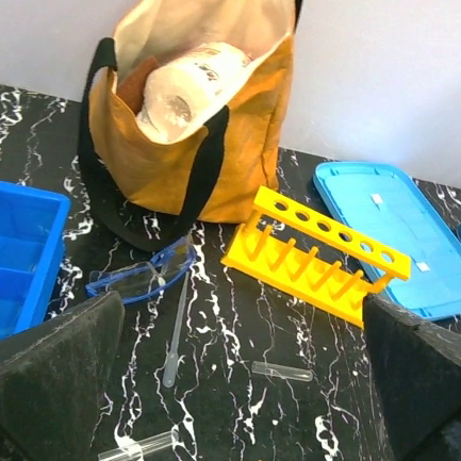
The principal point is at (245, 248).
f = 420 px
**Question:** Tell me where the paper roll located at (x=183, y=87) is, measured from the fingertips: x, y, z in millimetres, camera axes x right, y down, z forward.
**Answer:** (-69, -203, 324)

